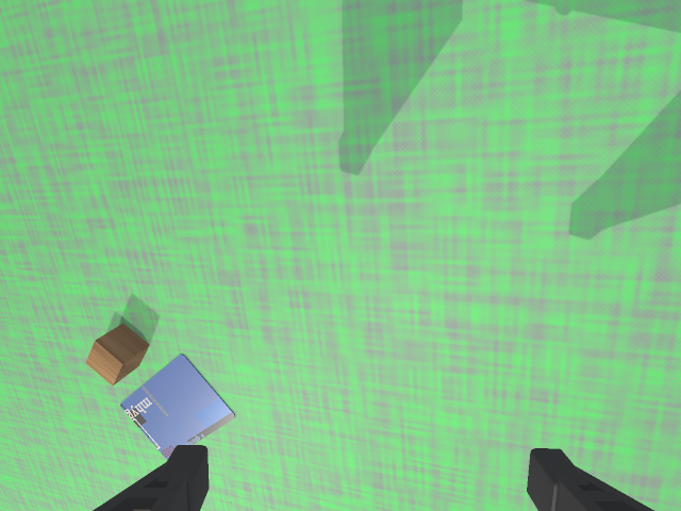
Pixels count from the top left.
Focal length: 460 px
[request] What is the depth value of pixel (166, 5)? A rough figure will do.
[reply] 21 centimetres.
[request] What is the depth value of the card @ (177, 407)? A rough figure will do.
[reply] 31 centimetres.
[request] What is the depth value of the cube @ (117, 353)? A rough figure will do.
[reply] 28 centimetres.
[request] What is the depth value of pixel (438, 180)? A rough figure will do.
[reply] 20 centimetres.
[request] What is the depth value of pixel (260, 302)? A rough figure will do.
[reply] 25 centimetres.
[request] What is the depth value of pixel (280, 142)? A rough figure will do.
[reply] 22 centimetres.
